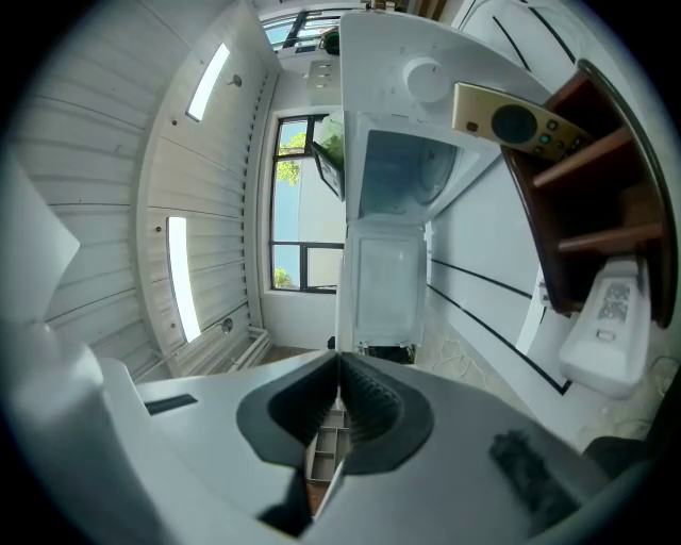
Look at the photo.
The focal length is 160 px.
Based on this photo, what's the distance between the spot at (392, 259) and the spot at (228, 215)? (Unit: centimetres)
265 cm
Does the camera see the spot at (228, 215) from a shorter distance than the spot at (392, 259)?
no
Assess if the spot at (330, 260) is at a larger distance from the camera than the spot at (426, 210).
yes
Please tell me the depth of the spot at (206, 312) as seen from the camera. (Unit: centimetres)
176 cm
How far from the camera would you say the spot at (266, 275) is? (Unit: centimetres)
290 cm
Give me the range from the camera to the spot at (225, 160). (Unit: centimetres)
177 cm
